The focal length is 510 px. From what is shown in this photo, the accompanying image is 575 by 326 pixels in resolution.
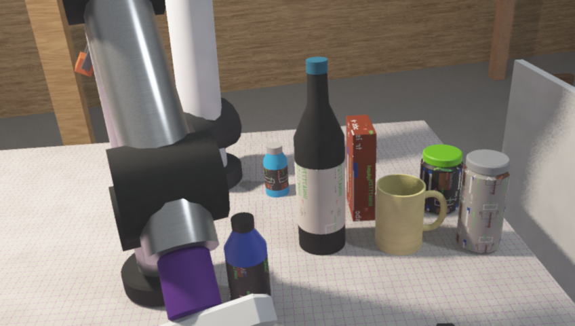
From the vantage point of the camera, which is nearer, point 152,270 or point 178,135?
point 178,135

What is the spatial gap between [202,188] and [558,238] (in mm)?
931

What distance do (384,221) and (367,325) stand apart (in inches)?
6.86

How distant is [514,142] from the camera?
1276mm

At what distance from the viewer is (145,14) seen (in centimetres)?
50.7

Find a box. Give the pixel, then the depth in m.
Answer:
[361,167], 0.838 m

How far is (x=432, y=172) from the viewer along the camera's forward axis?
2.806 ft

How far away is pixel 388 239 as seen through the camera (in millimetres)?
785

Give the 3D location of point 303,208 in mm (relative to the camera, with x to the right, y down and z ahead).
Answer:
(24, 69, 777)

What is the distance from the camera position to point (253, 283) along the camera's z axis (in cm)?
66.2

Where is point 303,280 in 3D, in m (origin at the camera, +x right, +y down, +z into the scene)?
(0.023, 0.172, 0.748)

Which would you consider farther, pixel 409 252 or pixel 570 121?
pixel 570 121

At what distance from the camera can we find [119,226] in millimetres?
656

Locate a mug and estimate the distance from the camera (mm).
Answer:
(403, 213), 757 mm

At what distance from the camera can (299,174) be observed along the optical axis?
75.7cm

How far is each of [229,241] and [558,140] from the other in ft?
2.579

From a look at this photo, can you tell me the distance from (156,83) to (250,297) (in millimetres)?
219

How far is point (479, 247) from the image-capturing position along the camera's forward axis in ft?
2.533

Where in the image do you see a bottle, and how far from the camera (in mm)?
(320,168), 735 mm

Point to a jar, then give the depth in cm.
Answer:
(442, 176), 85.1 cm

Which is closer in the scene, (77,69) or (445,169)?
(445,169)
